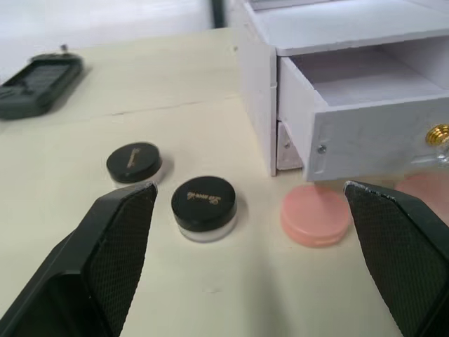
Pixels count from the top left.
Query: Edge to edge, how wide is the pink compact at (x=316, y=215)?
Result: I'd estimate 5.2 cm.
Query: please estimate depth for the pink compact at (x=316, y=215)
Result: I'd estimate 21.8 cm.
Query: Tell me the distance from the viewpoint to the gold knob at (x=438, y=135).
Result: It's 15.1 cm away.
